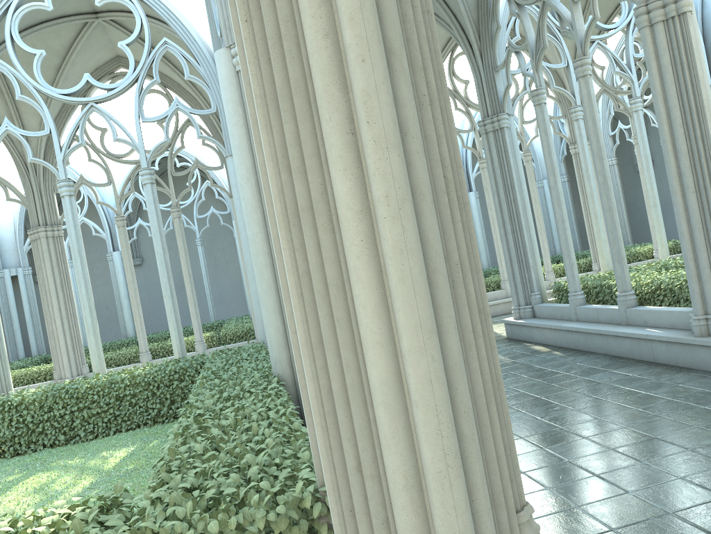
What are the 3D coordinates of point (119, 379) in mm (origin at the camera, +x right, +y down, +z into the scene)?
(-3434, 1639, 8943)

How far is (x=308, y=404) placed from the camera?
2.52 metres

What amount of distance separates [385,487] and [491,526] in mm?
371

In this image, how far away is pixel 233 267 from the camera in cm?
2733

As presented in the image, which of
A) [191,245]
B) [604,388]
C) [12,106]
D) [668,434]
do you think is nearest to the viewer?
[668,434]

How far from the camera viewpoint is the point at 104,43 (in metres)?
13.6

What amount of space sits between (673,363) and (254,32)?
6783 millimetres

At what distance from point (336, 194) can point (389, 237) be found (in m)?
0.24

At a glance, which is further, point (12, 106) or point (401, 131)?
point (12, 106)

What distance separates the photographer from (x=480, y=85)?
1133cm

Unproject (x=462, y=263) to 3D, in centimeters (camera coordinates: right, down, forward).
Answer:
(37, -1, 216)

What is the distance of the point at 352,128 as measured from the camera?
197 cm

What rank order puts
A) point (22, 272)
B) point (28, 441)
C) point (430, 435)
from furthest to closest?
point (22, 272)
point (28, 441)
point (430, 435)

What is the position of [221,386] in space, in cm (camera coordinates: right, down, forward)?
(-132, 118, 610)

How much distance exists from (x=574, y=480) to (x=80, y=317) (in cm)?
2111

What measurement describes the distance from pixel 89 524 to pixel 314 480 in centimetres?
101

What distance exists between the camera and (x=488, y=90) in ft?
36.8

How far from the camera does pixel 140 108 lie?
1017cm

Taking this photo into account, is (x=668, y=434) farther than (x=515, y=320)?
No

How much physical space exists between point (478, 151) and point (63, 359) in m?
11.3

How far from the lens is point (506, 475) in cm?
216

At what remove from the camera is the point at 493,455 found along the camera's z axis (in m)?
2.12

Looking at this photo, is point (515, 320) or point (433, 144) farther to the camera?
point (515, 320)
